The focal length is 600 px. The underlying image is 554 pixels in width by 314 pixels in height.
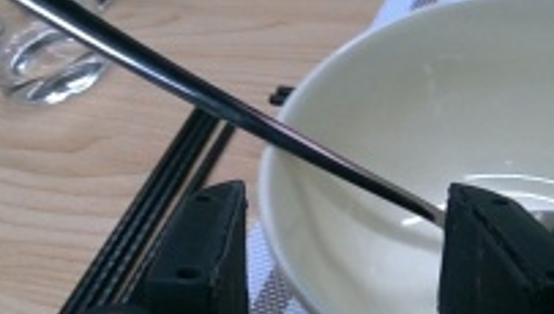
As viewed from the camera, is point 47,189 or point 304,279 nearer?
point 304,279

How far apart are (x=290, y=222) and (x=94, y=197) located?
0.131 m

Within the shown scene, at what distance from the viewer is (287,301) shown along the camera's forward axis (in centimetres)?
19.1

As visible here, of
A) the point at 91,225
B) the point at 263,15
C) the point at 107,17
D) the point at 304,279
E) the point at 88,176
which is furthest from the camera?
the point at 107,17

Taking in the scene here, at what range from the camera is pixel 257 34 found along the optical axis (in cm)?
31.2

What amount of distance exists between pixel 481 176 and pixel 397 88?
0.139 ft

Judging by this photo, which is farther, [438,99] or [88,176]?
[88,176]

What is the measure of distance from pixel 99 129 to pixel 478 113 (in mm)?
176

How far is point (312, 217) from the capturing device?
15.8 centimetres

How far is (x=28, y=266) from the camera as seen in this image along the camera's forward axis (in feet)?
0.753

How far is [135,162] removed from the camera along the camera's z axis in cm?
26.0

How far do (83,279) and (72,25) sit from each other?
0.115 m

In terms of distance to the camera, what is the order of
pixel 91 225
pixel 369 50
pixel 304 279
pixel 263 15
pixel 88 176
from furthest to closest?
pixel 263 15
pixel 88 176
pixel 91 225
pixel 369 50
pixel 304 279

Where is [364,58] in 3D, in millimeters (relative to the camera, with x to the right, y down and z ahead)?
(25, -27, 168)

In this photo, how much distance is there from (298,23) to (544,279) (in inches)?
10.07

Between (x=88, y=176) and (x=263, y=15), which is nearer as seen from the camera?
(x=88, y=176)

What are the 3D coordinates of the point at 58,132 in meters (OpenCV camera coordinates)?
(-0.104, -0.011, 0.288)

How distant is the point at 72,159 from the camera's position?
27.0 cm

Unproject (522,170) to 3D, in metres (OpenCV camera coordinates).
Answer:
(0.079, 0.005, 0.188)

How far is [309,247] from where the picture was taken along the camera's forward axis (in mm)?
150

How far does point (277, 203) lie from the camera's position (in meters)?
0.143

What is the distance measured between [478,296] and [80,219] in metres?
0.191

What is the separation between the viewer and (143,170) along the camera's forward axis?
0.255 m
